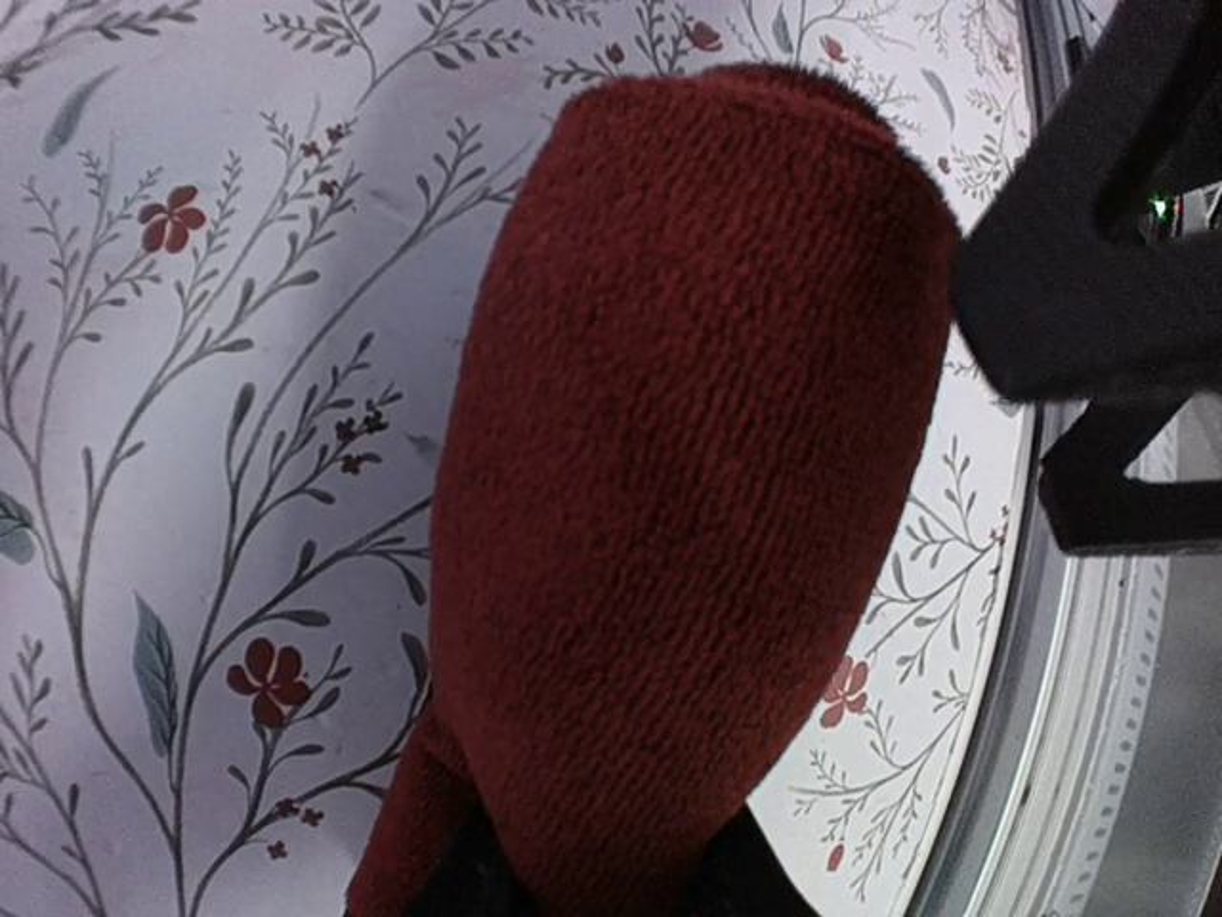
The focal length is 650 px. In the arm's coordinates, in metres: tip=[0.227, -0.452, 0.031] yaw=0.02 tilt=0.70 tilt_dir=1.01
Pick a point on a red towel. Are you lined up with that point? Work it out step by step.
Red towel: pixel (701, 362)
Spot straight below the gripper: (607, 778)
Error right in the image ~ -0.011 m (as if seen from straight overhead; perspective puts the point's pixel right of the landing spot)
Error up in the image ~ 0.054 m
Image right, in the arm's axes = (cos(yaw), sin(yaw)) = (cos(0.02), sin(0.02)) = (1.000, 0.020)
Image up, in the arm's axes = (-sin(yaw), cos(yaw)) = (-0.020, 1.000)
Move = error right * image right + error up * image up = -0.011 * (1.000, 0.020) + 0.054 * (-0.020, 1.000) = (-0.012, 0.054) m
Target = tip + move = (0.227, -0.452) + (-0.012, 0.054) = (0.215, -0.398) m
Length of the move = sqrt((-0.012)**2 + 0.054**2) = 0.055 m
Lined up (within 0.02 m)? 0.055 >= 0.02, so no
